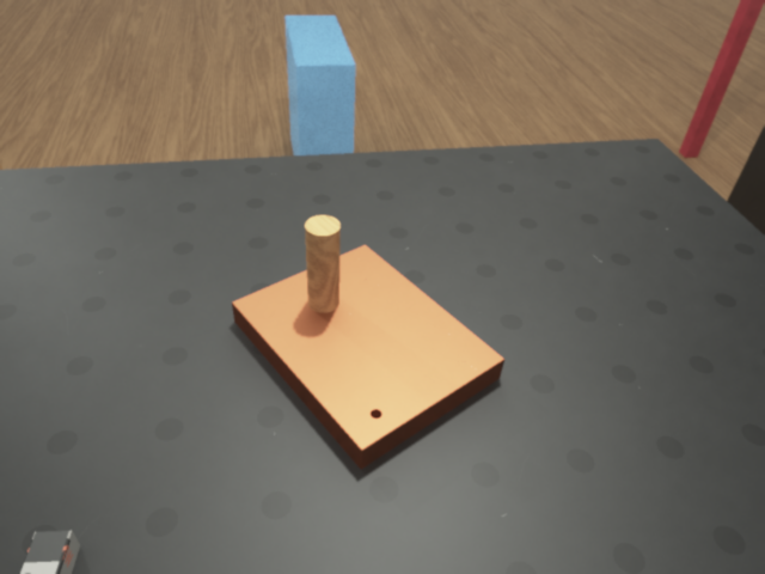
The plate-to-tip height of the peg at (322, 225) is 63 mm.
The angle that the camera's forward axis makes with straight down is 49°.
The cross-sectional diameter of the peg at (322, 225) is 21 mm.
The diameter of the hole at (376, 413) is 7 mm.
